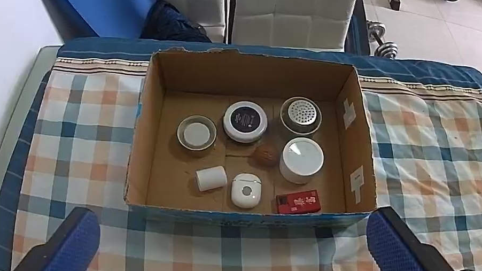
(1) The white case at (247, 190) is the goal: which vertical direction on screen gets the perforated-lid jar at (300, 114) there?
Solution: down
(2) In the robot's view, is the perforated-lid jar at (300, 114) narrower than 9.1 cm?
Solution: yes
(3) i want the white-lidded jar at (302, 158) where the white case at (247, 190) is. how far left/right, up/down and forward/back in camera terms?
Solution: 8.8 cm to the left, 4.8 cm down and 1.2 cm back
(4) Down or up: in the picture, where is the red box at (299, 202) compared with the perforated-lid jar at (300, 114)?
Solution: down
(5) one word, left or right: which side of the cardboard box at (358, 136) is the white case at (247, 190) on in the picture?
Solution: left
(6) Does the white cylinder appear to the left or to the right of the perforated-lid jar at (300, 114) in the frame?
Solution: left
(7) What vertical direction in the picture is the white cylinder from the cardboard box at (358, 136), up or down?
Solution: down
